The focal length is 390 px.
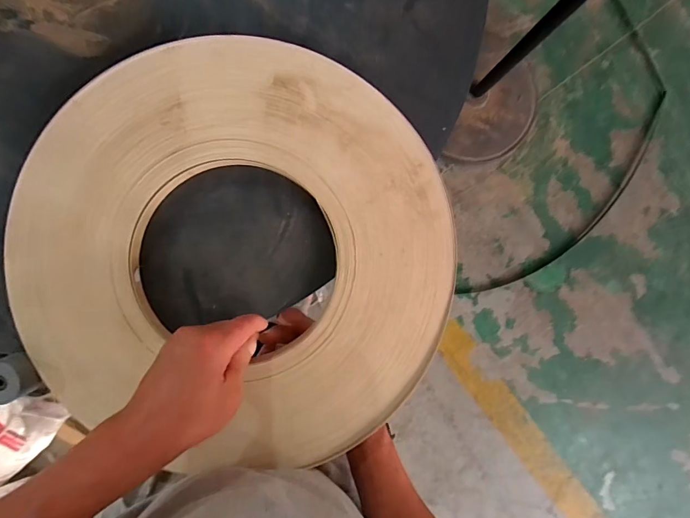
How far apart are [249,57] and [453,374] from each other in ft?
3.748

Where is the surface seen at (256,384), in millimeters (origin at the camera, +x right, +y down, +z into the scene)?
(-86, 121, 371)

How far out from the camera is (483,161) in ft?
4.116

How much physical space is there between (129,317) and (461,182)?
3.708ft

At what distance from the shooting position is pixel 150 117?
1.168 feet

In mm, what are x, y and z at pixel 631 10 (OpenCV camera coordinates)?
(966, -840, 1338)

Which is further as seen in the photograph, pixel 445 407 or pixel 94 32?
pixel 445 407

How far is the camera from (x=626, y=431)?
1.385 meters

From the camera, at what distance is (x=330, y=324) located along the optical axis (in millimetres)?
376

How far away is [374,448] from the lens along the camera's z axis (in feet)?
1.329

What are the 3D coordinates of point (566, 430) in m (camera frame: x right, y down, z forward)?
(0.757, 0.588, 1.350)

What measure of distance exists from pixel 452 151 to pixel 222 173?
103.1 cm

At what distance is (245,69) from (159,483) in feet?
1.429

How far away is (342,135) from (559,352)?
1.280 metres

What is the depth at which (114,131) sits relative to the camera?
35.4 centimetres

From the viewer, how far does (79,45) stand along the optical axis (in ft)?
1.206

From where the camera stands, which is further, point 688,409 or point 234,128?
point 688,409

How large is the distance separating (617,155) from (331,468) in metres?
1.447

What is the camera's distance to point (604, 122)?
1349 mm

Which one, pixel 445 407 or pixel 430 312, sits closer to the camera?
pixel 430 312

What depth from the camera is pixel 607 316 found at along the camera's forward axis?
1342 mm
